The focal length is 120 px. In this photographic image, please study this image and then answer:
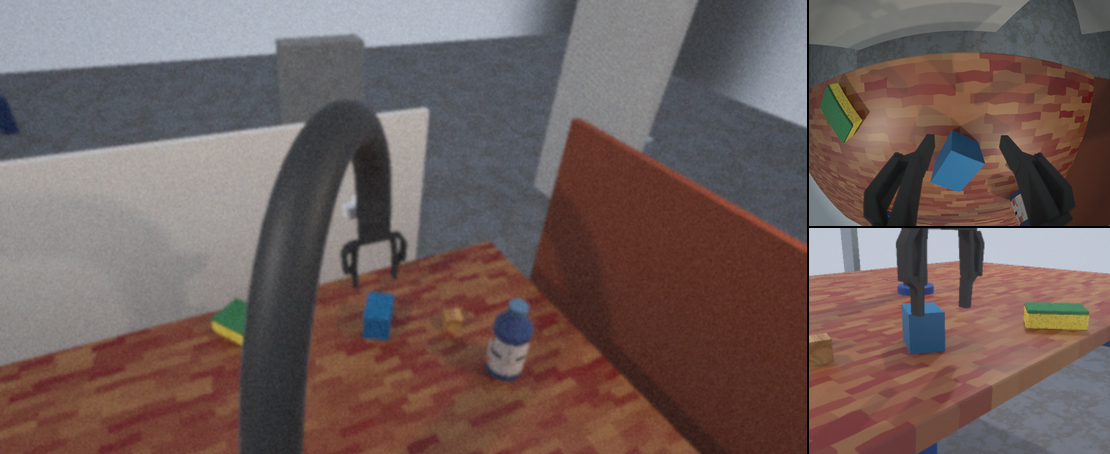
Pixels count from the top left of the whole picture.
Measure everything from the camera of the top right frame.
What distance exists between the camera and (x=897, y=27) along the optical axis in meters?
0.629

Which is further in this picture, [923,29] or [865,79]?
[923,29]

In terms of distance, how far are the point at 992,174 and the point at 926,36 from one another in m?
1.043

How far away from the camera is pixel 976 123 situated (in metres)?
0.181

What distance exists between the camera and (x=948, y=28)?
790mm

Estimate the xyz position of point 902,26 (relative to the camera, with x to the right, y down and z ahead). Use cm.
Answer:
(-39.4, -59.3, 62.4)

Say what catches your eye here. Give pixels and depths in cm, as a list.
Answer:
- block [957, 162]: 13.7 cm
- sponge [839, 112]: 13.5 cm

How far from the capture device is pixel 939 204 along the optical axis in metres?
0.246

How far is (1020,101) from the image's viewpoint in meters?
0.172

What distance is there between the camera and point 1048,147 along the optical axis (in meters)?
0.204

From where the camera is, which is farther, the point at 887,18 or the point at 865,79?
the point at 887,18

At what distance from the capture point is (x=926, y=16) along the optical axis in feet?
1.831

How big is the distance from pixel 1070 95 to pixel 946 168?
261mm

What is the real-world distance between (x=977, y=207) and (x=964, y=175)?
0.202 meters

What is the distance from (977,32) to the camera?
0.856 m

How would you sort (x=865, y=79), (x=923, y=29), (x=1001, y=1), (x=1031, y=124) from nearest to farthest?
(x=865, y=79)
(x=1031, y=124)
(x=1001, y=1)
(x=923, y=29)

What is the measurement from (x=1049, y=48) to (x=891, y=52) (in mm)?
1524

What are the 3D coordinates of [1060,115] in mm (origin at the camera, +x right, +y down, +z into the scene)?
(196, 5, 183)
